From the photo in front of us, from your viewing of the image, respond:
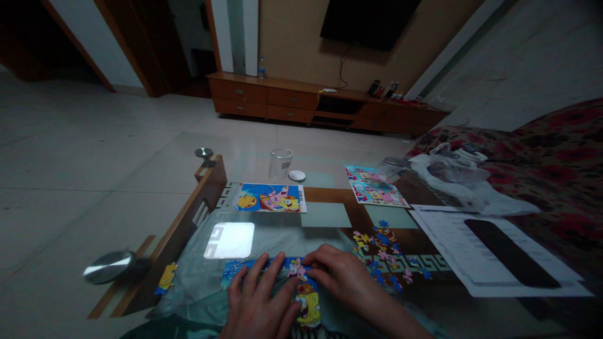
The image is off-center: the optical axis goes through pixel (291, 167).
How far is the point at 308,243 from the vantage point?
1.269 ft

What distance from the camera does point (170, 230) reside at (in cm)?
34.8

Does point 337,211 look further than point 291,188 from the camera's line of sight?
No

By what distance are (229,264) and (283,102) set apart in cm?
150.7

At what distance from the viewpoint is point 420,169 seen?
0.540 m

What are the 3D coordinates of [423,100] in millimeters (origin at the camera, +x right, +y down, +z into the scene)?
(1468, -989, 1632)

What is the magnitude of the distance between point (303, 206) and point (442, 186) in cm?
49.2

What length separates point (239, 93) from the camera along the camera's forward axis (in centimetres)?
127.4

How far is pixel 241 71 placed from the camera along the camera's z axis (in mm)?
1414

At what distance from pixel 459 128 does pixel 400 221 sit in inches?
38.00

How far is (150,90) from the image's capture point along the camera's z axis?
1619 millimetres

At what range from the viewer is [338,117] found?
1583 millimetres

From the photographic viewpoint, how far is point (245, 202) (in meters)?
0.347

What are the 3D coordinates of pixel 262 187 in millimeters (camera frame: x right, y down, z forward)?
(-77, 72, 392)

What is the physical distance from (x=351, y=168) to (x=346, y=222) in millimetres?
252

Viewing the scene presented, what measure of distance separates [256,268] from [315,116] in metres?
1.594

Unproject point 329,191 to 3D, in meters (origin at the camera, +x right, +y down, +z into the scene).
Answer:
(0.263, 0.222, 1.032)

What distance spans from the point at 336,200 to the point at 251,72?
5.595 ft

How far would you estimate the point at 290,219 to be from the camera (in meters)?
0.435
